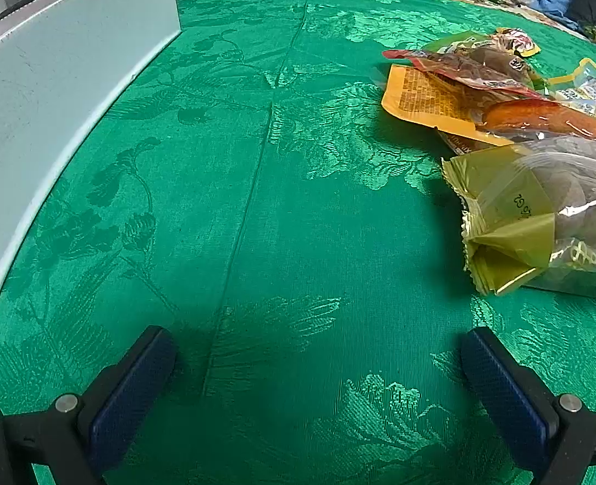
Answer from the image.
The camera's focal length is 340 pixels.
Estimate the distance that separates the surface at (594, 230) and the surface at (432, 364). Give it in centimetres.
7.7 centimetres

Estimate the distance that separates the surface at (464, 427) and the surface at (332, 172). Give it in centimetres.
12.5 centimetres

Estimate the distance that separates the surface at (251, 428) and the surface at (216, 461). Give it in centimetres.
1.7 centimetres

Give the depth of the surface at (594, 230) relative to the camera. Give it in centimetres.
8.5 centimetres

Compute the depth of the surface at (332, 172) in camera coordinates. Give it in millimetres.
161 millimetres

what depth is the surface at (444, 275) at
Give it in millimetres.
125 millimetres

